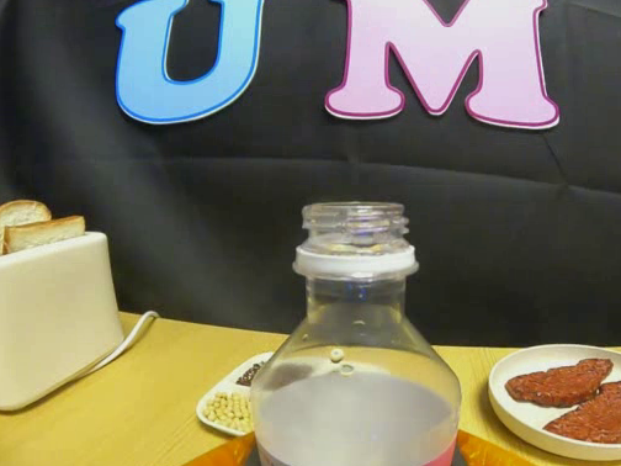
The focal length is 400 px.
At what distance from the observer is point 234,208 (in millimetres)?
600

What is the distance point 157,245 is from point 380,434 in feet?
2.037

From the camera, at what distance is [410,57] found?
515mm

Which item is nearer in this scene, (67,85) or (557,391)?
(557,391)

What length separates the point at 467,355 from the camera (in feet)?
1.310

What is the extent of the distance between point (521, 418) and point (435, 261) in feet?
1.016

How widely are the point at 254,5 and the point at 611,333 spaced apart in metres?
0.834

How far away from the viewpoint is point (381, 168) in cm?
54.2

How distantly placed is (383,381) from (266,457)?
0.043 meters

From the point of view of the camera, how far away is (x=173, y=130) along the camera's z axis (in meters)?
0.610

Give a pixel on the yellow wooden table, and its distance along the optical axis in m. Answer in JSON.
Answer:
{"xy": [56, 451], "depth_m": 0.228}

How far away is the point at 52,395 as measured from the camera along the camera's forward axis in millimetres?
323

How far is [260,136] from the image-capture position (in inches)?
22.71

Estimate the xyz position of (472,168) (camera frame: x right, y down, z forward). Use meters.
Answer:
(0.217, -0.105, 0.514)

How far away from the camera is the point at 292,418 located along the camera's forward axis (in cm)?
9.2

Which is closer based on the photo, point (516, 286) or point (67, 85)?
point (516, 286)

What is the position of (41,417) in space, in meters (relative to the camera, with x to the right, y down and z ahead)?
(-0.263, 0.185, 0.279)

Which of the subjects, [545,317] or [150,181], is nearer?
[545,317]

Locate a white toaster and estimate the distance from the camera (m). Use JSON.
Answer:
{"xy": [26, 318], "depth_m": 0.325}
